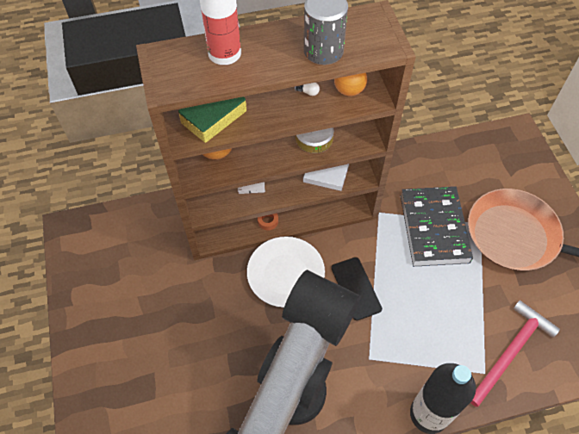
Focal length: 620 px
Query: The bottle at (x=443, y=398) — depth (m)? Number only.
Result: 1.15
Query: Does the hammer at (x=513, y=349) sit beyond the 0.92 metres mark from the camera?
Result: Yep.
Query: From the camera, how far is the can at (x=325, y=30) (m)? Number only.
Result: 1.04
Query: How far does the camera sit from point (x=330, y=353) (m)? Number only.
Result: 1.45
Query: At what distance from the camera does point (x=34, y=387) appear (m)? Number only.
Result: 2.13
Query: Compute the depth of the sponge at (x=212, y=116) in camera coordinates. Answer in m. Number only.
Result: 1.19
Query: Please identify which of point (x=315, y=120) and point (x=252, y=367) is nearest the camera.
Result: point (x=315, y=120)
